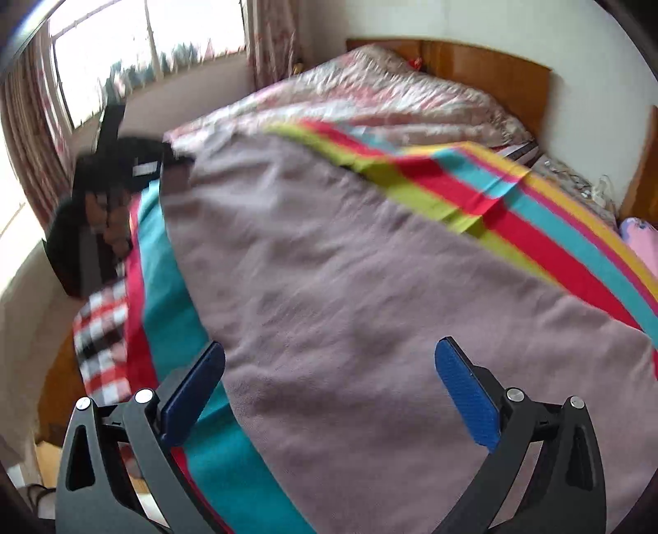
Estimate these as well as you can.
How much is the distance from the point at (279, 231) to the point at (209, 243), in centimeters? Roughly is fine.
7 centimeters

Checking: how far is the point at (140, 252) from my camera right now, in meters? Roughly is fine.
0.26 meters

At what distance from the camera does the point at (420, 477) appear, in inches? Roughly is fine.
4 inches

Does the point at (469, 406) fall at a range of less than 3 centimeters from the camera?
no

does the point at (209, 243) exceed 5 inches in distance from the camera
yes

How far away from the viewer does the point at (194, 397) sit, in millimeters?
74 millimeters

